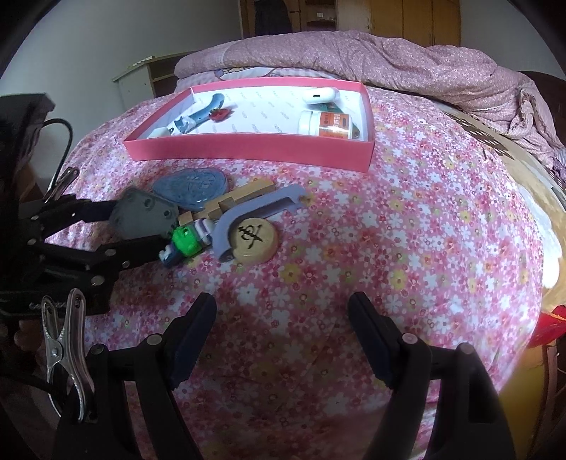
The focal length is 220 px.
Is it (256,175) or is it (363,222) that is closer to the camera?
(363,222)

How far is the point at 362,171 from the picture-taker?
0.173 metres

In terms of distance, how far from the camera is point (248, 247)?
13.3 cm

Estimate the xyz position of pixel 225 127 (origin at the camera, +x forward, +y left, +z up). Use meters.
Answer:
(0.233, 0.070, 0.134)

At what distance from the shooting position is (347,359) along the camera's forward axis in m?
0.101

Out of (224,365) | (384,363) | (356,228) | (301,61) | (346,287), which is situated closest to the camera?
(384,363)

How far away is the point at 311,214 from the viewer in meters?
0.153

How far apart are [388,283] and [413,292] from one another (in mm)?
19

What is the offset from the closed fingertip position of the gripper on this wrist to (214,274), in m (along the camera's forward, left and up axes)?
(0.006, 0.045, 0.013)

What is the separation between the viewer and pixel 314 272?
13.1 centimetres

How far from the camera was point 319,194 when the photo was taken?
0.163 metres

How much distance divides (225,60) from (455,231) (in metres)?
0.923

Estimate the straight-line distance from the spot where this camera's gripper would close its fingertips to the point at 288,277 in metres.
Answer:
0.013

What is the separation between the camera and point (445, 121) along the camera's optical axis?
0.851 feet

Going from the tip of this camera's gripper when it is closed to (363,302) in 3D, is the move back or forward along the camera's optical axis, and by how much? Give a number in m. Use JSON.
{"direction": "back", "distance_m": 0.031}

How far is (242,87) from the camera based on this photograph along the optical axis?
0.912 ft

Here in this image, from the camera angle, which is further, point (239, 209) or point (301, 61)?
point (301, 61)

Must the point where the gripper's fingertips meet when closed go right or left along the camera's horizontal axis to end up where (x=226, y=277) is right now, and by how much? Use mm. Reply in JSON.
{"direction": "left", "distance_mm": 37}

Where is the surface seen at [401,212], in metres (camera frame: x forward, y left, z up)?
(0.147, -0.090, 0.019)

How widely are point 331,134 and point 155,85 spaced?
1.568 meters

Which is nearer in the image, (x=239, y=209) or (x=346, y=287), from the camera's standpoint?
(x=346, y=287)

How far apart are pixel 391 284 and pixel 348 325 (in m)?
0.037

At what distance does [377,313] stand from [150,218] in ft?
0.546

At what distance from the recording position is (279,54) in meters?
0.578

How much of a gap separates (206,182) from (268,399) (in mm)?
161

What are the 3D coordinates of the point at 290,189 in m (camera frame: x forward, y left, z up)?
(0.158, -0.006, 0.036)

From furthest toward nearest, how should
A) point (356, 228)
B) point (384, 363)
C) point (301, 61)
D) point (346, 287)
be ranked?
1. point (301, 61)
2. point (356, 228)
3. point (346, 287)
4. point (384, 363)
